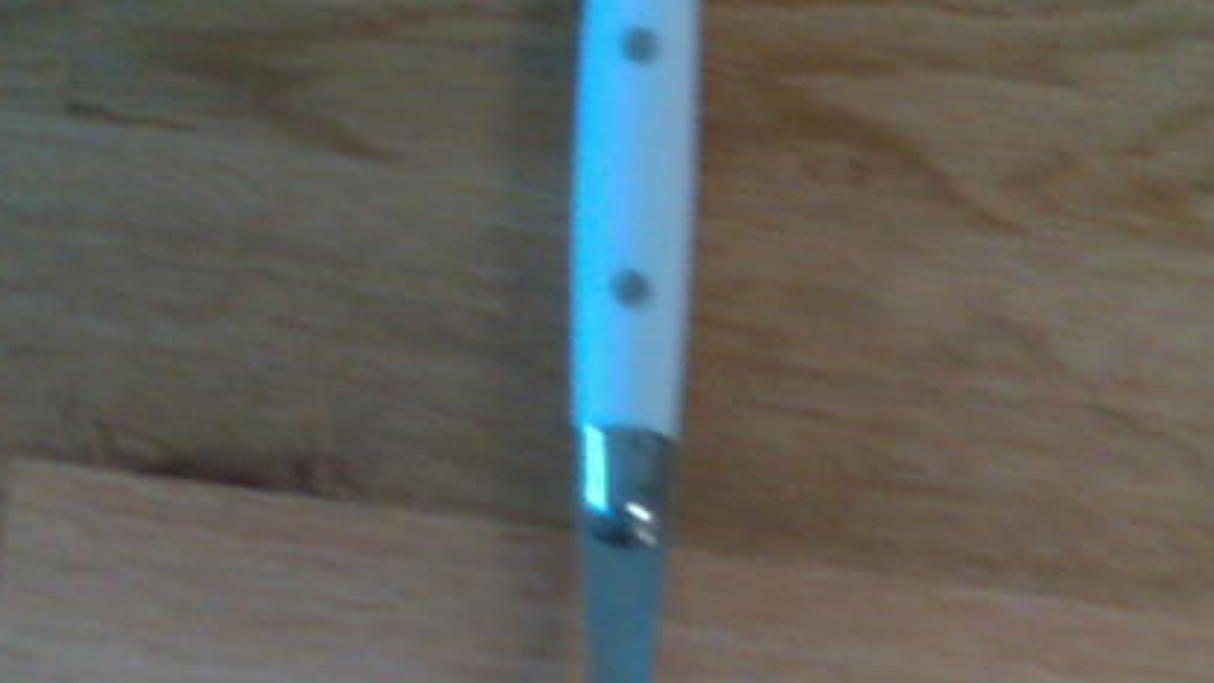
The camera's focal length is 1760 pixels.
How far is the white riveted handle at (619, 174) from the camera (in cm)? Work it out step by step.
True span ≈ 1.6 cm
Edges: (576, 172), (693, 178)
Apparent span = √((693 − 576)² + (178 − 172)²) = 117 px
Depth = focal length × true span / apparent span = 1760 × 1.6 / 117 = 24.1 cm
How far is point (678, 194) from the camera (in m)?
0.249
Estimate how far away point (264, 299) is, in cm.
26.0
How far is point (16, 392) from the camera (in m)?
0.258
